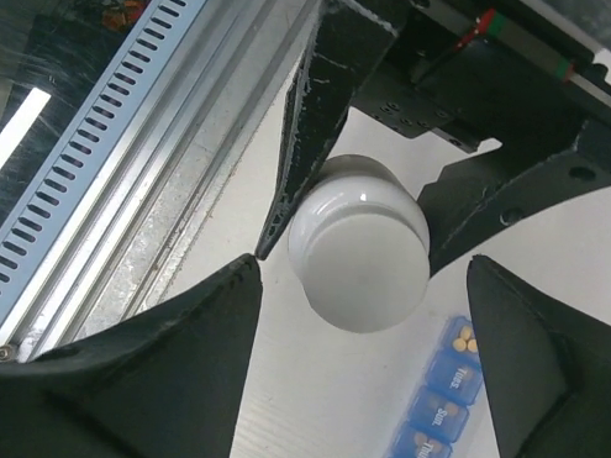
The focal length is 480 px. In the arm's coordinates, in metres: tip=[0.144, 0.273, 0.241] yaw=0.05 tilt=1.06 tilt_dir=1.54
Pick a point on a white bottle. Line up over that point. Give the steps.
White bottle: pixel (358, 231)
Going straight down, the gripper lands at: (365, 266)
Error right in the image ≈ -0.003 m
Error up in the image ≈ 0.009 m
Image right, in the arm's axes = (cos(yaw), sin(yaw)) = (cos(0.05), sin(0.05)) = (0.999, 0.050)
Image up, in the arm's axes = (-sin(yaw), cos(yaw)) = (-0.050, 0.999)
Move = error right × image right + error up × image up = -0.003 × (0.999, 0.050) + 0.009 × (-0.050, 0.999) = (-0.003, 0.009) m
New position = tip + move = (0.144, 0.273) + (-0.003, 0.009) = (0.141, 0.282) m
Length of the move = √((-0.003)² + 0.009²) = 0.009 m
Lined up before the move (within 0.02 m)? 0.009 < 0.02, so yes
